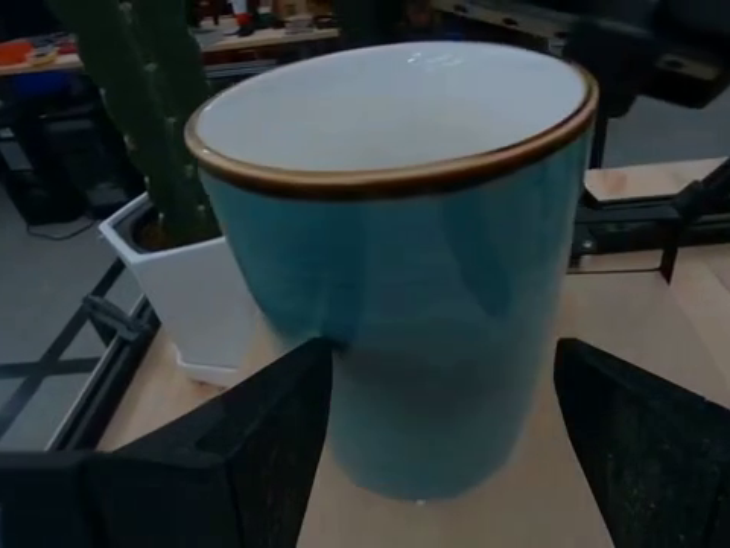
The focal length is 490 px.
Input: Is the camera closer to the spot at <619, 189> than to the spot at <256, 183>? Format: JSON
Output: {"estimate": false}
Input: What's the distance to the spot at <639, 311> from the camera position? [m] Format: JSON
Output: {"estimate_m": 0.406}
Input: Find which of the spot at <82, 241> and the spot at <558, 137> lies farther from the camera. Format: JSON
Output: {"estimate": "spot at <82, 241>"}
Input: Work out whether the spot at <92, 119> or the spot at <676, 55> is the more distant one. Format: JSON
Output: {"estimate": "spot at <92, 119>"}
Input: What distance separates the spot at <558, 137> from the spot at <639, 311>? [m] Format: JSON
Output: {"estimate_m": 0.382}
